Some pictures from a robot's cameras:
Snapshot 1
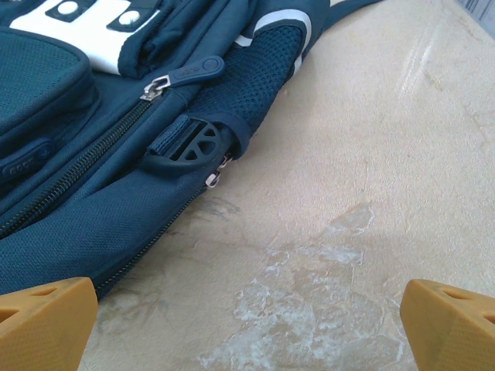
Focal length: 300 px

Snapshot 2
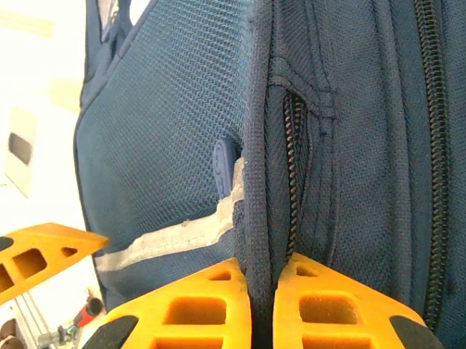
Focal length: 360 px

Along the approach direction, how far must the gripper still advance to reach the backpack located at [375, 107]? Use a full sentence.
Along where the gripper points, the separation between its tips and the backpack located at [375, 107] is 3.5 centimeters.
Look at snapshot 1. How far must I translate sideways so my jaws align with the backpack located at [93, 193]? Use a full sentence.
The sideways correction needed to align the end effector with the backpack located at [93, 193] is 6.2 centimeters left.
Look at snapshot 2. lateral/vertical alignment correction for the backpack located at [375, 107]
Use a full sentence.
For the TCP to aim directly at the backpack located at [375, 107], the required in-plane correction is 3.2 centimeters right and 3.5 centimeters up.
